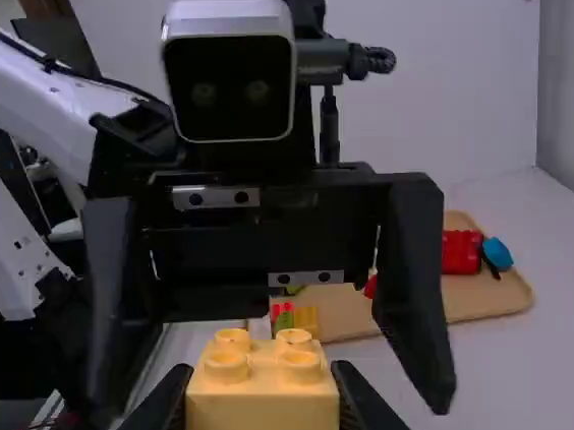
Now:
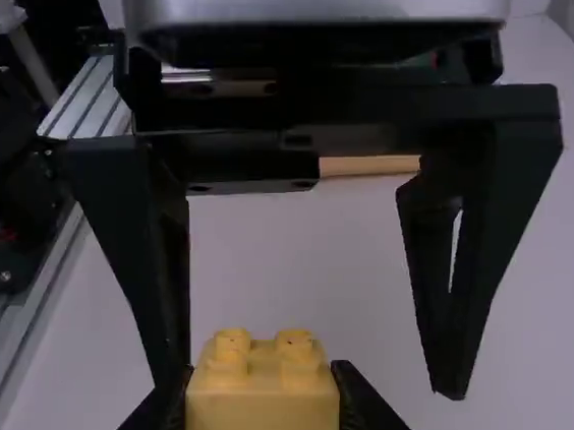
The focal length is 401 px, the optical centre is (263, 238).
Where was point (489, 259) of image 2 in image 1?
moved
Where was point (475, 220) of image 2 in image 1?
moved
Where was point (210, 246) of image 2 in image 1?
hidden
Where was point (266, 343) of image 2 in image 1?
moved
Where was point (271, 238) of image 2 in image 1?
hidden
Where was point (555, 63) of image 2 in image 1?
[554, 208]
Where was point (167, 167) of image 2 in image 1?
moved
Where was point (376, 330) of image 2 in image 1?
out of view
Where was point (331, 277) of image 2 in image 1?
out of view
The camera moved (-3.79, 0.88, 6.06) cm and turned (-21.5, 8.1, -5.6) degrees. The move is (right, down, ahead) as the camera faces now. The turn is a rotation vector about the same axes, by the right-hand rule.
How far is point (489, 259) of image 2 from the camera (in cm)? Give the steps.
Same point in image 1: it moved, so can't triangulate
Estimated depth: about 10.5 cm
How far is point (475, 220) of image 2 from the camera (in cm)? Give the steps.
Same point in image 1: it moved, so can't triangulate
Estimated depth: about 10.5 cm
